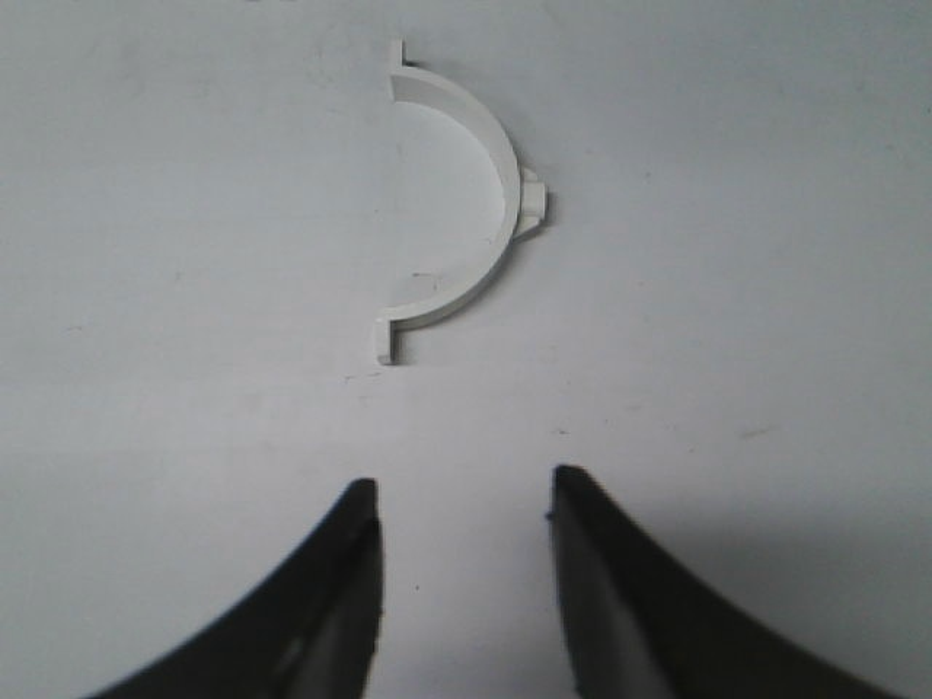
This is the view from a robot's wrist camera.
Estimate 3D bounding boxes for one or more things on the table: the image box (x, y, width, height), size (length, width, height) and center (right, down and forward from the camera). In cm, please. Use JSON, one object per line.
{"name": "white semicircular plastic bracket", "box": [374, 39, 172, 325], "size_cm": [14.9, 7.4, 1.5], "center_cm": [-0.2, -6.7, 32.9]}

